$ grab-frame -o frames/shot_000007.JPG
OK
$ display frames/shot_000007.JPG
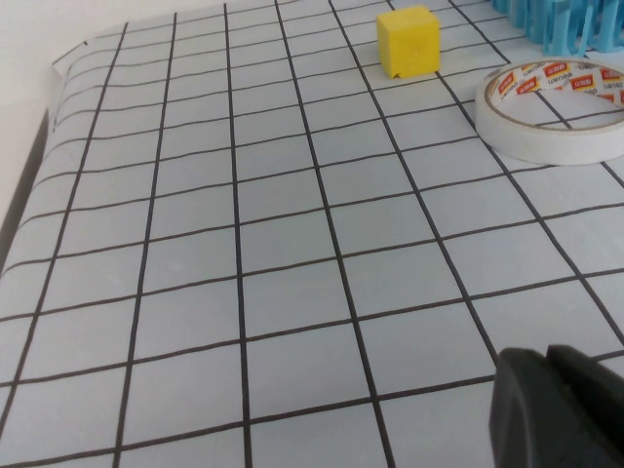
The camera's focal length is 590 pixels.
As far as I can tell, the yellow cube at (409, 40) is 418 mm from the camera.
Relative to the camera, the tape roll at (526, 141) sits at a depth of 329 mm.
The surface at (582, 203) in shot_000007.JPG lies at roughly 302 mm from the camera.
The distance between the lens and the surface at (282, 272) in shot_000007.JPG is 291 mm.
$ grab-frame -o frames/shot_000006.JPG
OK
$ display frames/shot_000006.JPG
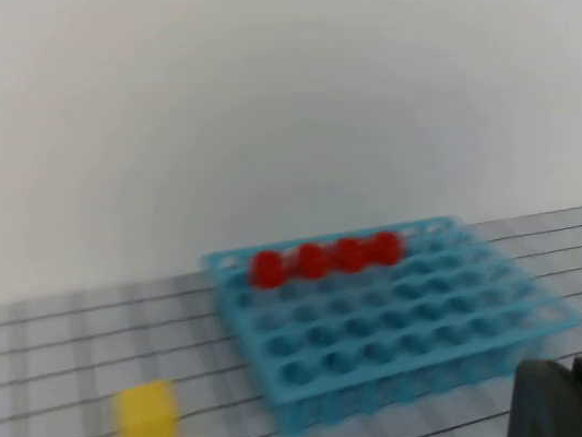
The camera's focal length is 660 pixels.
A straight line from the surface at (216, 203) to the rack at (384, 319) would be 220 mm long.
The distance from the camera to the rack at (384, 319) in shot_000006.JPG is 553 mm.
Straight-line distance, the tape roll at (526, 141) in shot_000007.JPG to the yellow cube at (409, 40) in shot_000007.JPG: 134 mm.
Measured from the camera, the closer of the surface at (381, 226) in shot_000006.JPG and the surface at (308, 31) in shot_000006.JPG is the surface at (308, 31) in shot_000006.JPG.
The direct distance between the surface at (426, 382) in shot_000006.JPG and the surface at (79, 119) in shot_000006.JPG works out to 372 mm.
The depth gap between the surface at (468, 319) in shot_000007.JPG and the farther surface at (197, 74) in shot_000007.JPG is 239 mm.
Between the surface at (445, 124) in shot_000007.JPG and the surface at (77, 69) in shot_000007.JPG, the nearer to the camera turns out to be the surface at (445, 124) in shot_000007.JPG.
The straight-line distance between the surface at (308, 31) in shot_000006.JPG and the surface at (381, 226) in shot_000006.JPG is 240 mm.
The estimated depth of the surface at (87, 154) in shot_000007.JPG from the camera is 408 mm.
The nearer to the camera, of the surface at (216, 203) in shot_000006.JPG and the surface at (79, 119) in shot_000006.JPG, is the surface at (79, 119) in shot_000006.JPG.
